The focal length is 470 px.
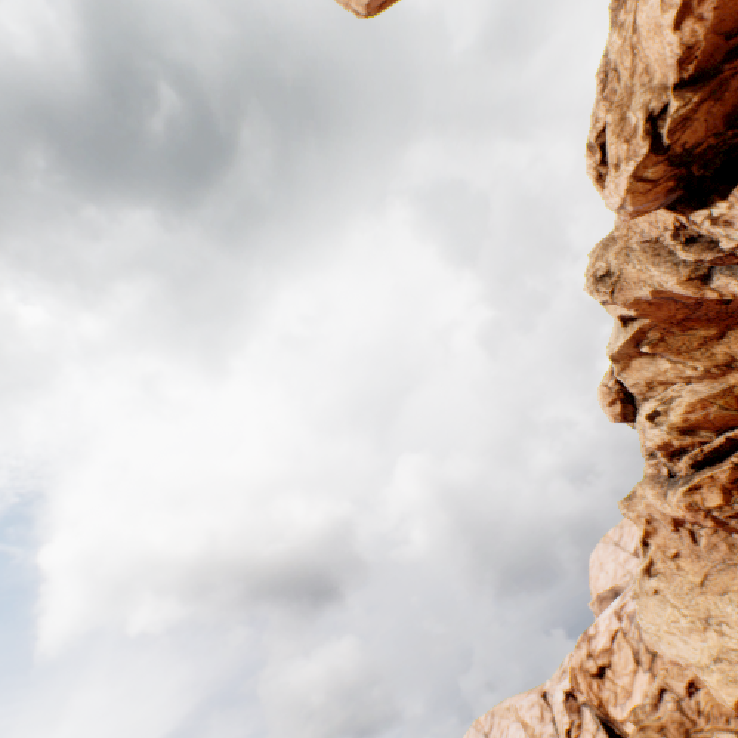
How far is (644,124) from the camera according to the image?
13.3 m

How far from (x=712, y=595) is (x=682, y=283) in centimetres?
2651

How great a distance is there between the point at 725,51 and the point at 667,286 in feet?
34.7

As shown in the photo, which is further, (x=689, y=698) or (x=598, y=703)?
(x=598, y=703)

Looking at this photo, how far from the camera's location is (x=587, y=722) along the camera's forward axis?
58.0m

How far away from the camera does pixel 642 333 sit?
2587 cm

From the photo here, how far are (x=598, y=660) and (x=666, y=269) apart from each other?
174 ft

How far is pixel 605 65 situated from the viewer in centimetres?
1644

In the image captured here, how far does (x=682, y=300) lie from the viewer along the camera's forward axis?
21.8 metres

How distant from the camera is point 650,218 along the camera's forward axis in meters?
18.1

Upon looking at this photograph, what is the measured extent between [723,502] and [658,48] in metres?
26.3

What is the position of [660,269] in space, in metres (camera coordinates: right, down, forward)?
(12.12, -4.18, 20.25)

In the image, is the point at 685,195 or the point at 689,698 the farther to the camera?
the point at 689,698

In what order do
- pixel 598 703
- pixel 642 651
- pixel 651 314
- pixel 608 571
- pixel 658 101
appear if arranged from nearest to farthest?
pixel 658 101
pixel 651 314
pixel 642 651
pixel 598 703
pixel 608 571

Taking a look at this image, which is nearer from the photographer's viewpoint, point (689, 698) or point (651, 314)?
point (651, 314)

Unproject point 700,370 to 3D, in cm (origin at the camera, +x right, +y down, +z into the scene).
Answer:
(1734, 3, 2566)

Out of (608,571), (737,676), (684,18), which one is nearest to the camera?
(684,18)

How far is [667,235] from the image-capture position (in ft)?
58.7

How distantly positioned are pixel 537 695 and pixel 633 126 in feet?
283

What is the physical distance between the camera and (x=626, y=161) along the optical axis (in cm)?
1410

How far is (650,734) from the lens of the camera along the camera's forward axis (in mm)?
41260

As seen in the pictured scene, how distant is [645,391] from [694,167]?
19042 millimetres

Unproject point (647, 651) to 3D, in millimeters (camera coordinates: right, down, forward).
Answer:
(28598, 29150, 50807)
